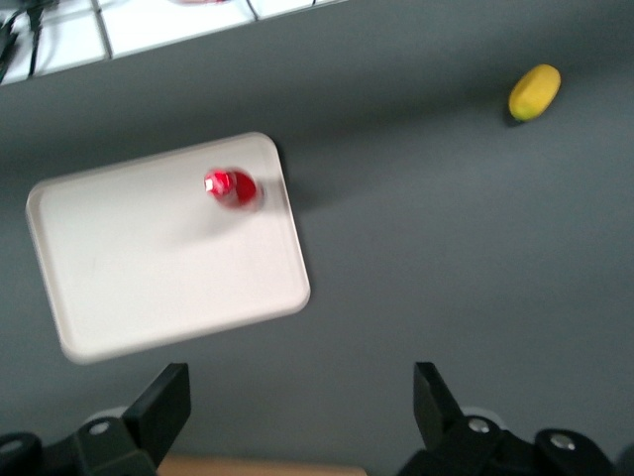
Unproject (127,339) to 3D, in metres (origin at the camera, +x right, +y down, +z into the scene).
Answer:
(-0.293, 0.152, 0.572)

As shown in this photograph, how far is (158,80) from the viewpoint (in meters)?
0.56

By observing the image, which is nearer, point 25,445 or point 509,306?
point 25,445

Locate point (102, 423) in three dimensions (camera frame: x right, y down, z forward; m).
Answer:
(-0.059, 0.050, 0.101)

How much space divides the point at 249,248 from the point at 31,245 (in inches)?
12.80

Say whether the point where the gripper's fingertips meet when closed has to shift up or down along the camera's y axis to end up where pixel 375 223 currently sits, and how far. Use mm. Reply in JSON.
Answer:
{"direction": "up", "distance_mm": 76}

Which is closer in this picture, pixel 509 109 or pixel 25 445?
pixel 25 445

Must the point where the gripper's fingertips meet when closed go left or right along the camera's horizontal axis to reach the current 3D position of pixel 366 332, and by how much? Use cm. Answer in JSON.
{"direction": "right", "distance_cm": 7.8}

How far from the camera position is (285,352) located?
58.1 centimetres

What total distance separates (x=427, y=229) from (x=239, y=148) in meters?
0.31

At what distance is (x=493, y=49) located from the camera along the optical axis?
580 millimetres

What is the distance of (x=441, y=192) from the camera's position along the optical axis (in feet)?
1.91

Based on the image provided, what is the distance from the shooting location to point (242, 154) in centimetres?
57.1

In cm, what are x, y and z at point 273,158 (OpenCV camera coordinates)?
(-7.1, -12.0, 57.2)

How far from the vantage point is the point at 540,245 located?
0.59 m

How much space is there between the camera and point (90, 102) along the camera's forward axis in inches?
22.16

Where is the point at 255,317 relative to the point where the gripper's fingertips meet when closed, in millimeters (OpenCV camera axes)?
(-91, 67, 423)

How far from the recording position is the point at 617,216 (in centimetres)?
59.2

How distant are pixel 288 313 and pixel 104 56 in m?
0.47

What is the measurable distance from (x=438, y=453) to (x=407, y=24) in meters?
0.63

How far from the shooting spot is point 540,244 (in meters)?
0.59

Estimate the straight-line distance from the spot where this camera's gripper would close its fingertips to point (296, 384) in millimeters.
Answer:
462

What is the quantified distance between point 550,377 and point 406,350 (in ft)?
0.77

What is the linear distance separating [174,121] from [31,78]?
0.720ft
